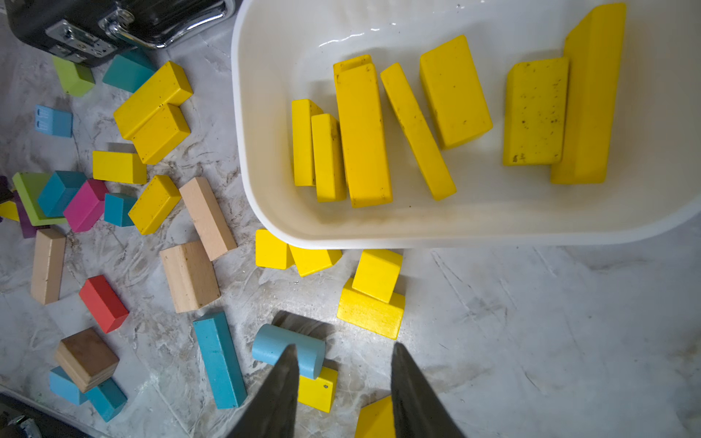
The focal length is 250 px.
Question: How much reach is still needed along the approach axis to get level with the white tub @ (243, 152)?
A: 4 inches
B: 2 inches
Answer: A

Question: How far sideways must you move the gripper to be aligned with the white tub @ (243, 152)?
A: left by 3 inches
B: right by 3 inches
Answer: A

